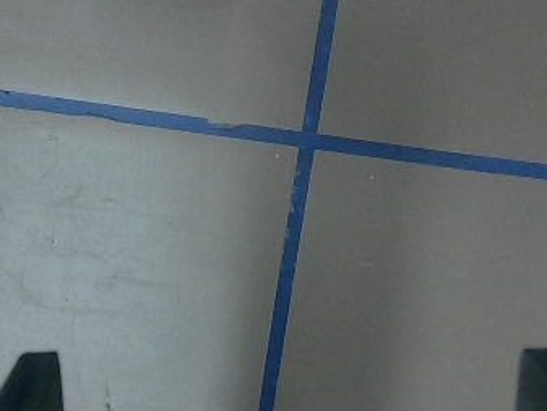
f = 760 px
Q1. Find the distance between the spot at (478, 39) and the camera. In centimeters, please. Reply in plain English.
A1. The camera is 47.1 cm from the spot at (478, 39).

Q2. How much distance lies between the spot at (260, 335) and the spot at (38, 169), point to point? In centimeters, please. Reply in plain English.
A2. 17.6 cm

Q3. Judge whether the spot at (38, 169) lies more than 20 cm away from the camera.
A3. yes

Q4. Can you tell how far the spot at (260, 335) is from the camera? In centimeters, please. Reply in plain English.
A4. It's roughly 49.4 cm from the lens.

Q5. Estimate the true distance between the spot at (119, 192) and the spot at (499, 356). In centimeters, please. Reply in plain English.
A5. Around 26.8 cm, point to point.

Q6. What is the true 3D distance from the spot at (478, 39) to the spot at (539, 249)? In centimeters, please. Reply in plain English.
A6. My estimate is 13.9 cm.

Q7. Let me know the depth of the spot at (297, 250). In centimeters, please. Reply in plain English.
A7. Depth: 48.6 cm.

